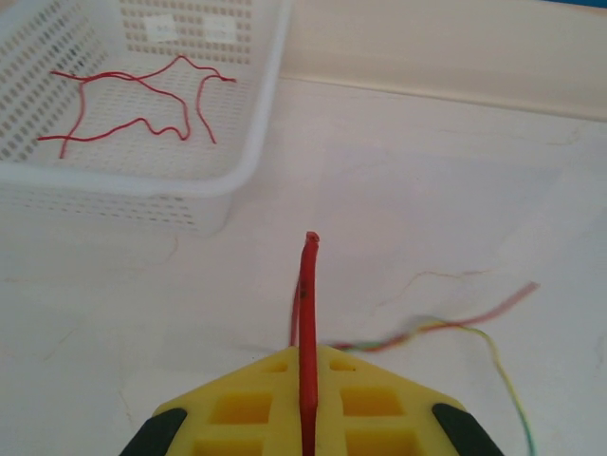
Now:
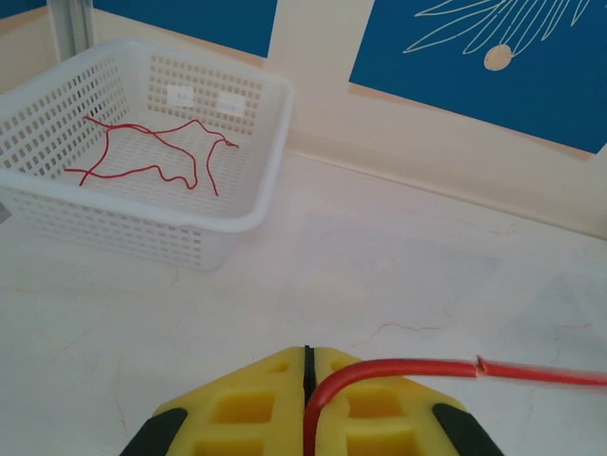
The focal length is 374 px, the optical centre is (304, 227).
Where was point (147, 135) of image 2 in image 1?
[131, 82]
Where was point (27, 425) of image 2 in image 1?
[31, 428]
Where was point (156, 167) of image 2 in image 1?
[142, 120]
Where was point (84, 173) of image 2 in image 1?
[63, 139]
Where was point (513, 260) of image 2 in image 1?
[575, 176]
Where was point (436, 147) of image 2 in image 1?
[474, 46]
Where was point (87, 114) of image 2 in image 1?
[54, 68]
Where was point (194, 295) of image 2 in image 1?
[197, 265]
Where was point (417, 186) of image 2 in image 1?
[453, 98]
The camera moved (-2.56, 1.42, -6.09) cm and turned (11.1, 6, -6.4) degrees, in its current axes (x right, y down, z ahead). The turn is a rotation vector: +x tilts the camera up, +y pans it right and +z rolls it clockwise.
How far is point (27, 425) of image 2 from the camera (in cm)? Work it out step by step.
In image 1: (31, 428)
Lens distortion: small
Without the rotation = (31, 428) rotated by (-11.1, -6, 6.4) degrees = (-111, 517)
Shift in x = -111 - 27 = -138 px
Pixels from centre = -111 - 304 = -415 px
Depth = (focal length × move right - pixels from centre × move ahead) / shift = (374 × (-2.56) - (-415) × (-6.09)) / (-138) = (-957.44 - 2527.35) / (-138) = -3484.79 / (-138) = 25.3 cm
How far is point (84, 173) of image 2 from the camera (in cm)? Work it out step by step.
In image 1: (63, 139)
Lens distortion: small
Without the rotation = (63, 139) rotated by (-11.1, -6, 6.4) degrees = (21, 180)
Shift in x = 21 - 84 = -63 px
Pixels from centre = 21 - 304 = -283 px
Depth = (focal length × move right - pixels from centre × move ahead) / shift = (374 × (-2.56) - (-283) × (-6.09)) / (-63) = (-957.44 - 1723.47) / (-63) = -2680.91 / (-63) = 42.6 cm
